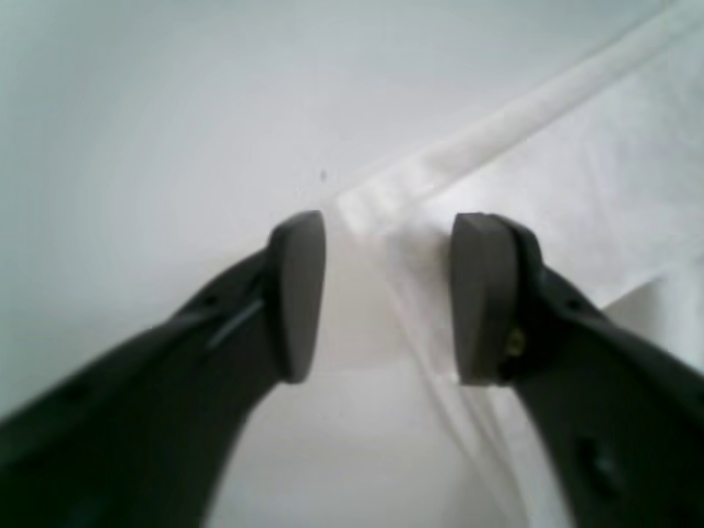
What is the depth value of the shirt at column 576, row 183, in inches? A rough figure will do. 5
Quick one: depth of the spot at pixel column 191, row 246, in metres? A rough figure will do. 0.19
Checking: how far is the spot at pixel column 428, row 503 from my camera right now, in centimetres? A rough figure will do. 17
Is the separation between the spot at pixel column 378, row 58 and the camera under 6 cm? no
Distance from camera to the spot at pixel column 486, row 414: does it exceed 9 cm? yes
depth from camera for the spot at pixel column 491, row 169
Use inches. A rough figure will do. 5
